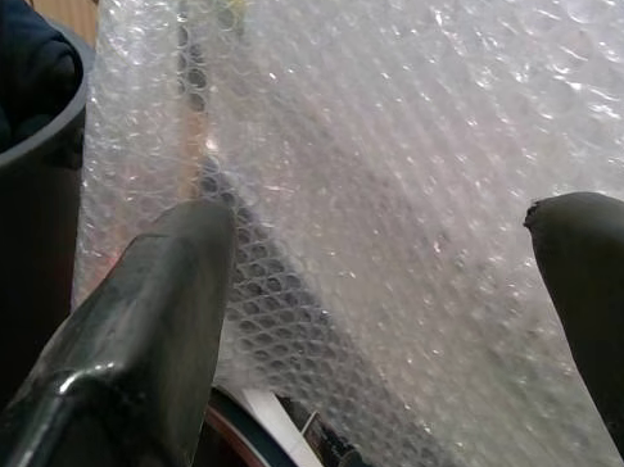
I'm trying to tell which is farther from the camera, point (221,27) or point (605,200). Answer: point (221,27)
How far does the camera sit from point (284,40)? Answer: about 16.7 centimeters
Can you tell if point (556,103) is more than 4.8 centimeters away from the camera? Answer yes or no. Answer: yes
How much distance separates the camera from point (64,332)? Answer: about 6.2 centimeters
Find the depth of point (317,122). Answer: about 16.6 centimeters
I want to know how far point (539,119) is from the camera. Answer: about 11.2 centimeters
